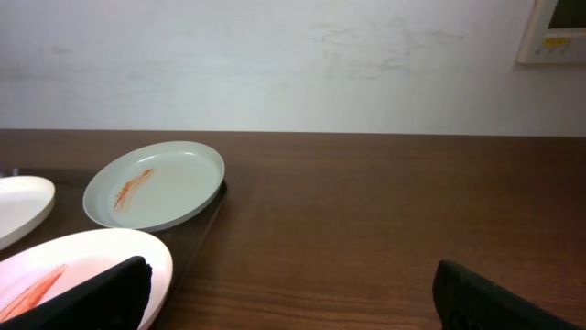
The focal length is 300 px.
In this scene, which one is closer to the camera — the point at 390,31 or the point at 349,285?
the point at 349,285

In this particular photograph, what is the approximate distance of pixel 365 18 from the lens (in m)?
0.51

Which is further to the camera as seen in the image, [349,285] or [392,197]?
[392,197]

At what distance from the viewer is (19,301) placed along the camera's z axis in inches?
10.98

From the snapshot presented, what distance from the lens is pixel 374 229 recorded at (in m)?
0.36

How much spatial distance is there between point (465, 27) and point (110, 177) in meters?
0.62

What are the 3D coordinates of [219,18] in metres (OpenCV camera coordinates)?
(-0.129, -0.263, 0.536)

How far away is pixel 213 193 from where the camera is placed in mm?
401

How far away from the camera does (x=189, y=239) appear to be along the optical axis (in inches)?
13.87

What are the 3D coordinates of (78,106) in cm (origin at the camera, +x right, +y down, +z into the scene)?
(-47.4, -12.7, 65.8)

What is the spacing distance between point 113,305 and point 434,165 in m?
0.50

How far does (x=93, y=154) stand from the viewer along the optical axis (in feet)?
1.85

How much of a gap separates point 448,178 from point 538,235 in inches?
5.34

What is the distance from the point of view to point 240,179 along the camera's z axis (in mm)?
469

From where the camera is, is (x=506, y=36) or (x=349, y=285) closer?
(x=349, y=285)

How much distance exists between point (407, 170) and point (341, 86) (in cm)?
20.7

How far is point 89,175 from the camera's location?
489 millimetres

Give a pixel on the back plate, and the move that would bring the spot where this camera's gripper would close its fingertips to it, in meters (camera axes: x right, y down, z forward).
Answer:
(157, 186), offset (-0.198, -0.001, 0.345)
